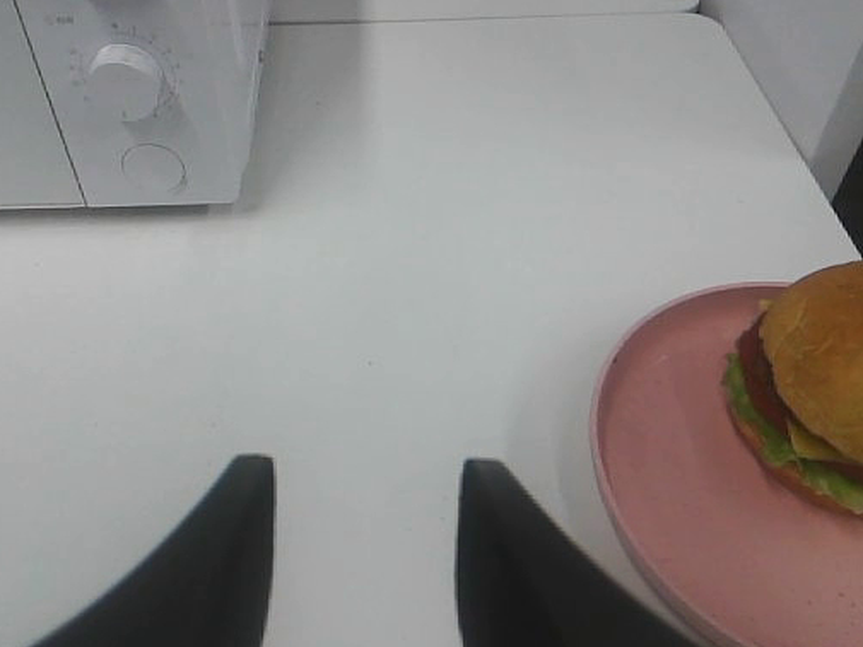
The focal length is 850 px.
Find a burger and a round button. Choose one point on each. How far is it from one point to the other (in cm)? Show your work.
Burger: pixel (821, 376), depth ≈ 31.2 cm
Round button: pixel (152, 168), depth ≈ 44.1 cm
Difference across the image ≈ 29.1 cm
Depth difference = 44.1 - 31.2 = 12.9 cm
Straight-line distance = √(difference across the image² + depth difference²) = √(29.1² + 12.9²) = 31.8 cm
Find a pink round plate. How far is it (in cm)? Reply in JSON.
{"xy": [802, 589], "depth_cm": 32.4}
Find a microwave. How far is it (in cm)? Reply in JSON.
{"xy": [23, 62], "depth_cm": 40.2}
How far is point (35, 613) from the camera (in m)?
0.325
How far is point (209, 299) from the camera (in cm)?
43.9
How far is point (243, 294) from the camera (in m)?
0.441
